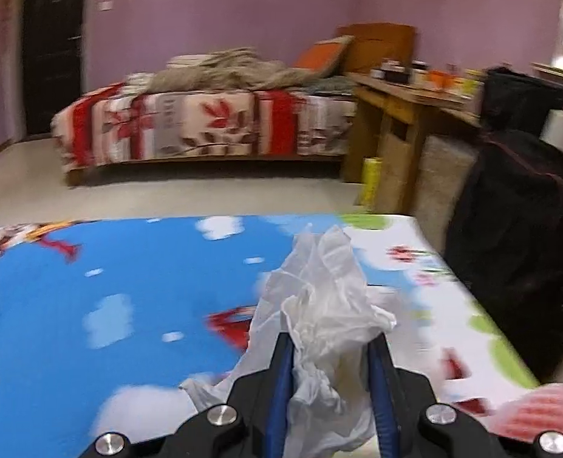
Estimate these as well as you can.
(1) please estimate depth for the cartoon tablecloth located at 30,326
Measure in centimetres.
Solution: 33.7
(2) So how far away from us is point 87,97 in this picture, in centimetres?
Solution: 222.8
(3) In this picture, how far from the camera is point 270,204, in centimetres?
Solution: 206.0
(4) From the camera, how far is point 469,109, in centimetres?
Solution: 133.3
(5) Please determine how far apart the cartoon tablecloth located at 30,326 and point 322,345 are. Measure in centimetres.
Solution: 37.9
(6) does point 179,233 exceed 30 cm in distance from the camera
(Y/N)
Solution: Y
